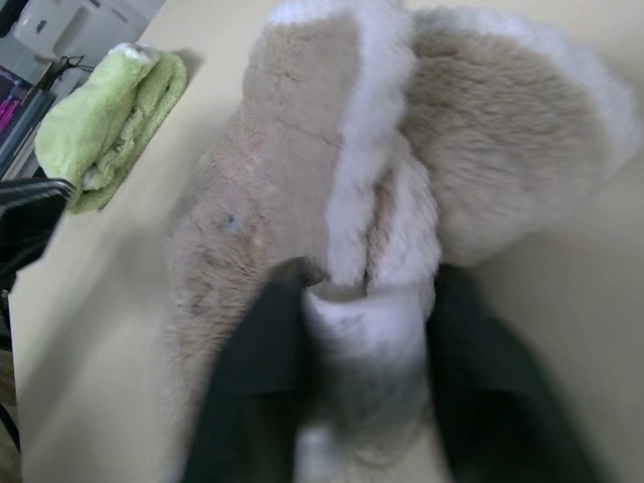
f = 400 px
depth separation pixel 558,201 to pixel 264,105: 2.8 centimeters
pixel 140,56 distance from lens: 32.6 centimeters
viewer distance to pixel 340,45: 8.3 centimeters
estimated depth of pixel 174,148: 30.0 centimeters
